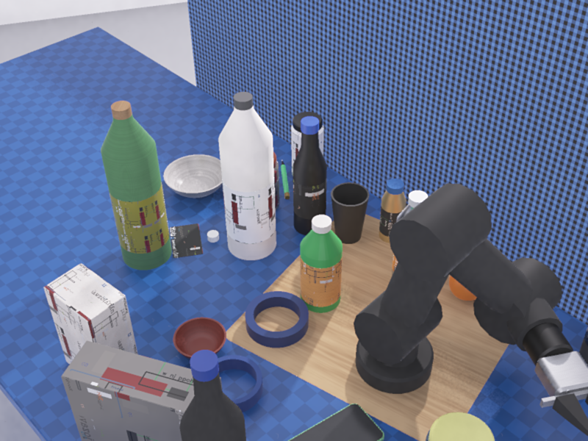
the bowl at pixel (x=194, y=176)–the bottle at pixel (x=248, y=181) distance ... 0.32 metres
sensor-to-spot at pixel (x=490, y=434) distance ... 1.00 metres
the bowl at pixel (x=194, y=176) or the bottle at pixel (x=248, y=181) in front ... the bottle
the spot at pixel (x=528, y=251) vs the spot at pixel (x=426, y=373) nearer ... the spot at pixel (x=426, y=373)
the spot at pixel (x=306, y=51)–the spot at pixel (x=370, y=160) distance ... 0.32 metres
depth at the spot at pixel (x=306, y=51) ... 1.99 metres
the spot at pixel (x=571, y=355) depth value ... 1.06 metres
